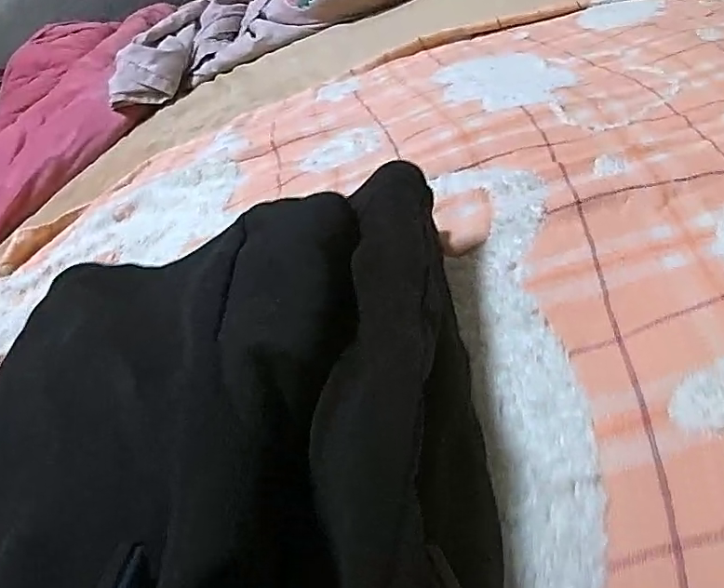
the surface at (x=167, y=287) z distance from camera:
240mm
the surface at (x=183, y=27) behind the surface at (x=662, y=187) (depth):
724mm
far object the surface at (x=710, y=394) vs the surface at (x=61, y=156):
The surface at (x=61, y=156)
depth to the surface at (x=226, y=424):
128mm
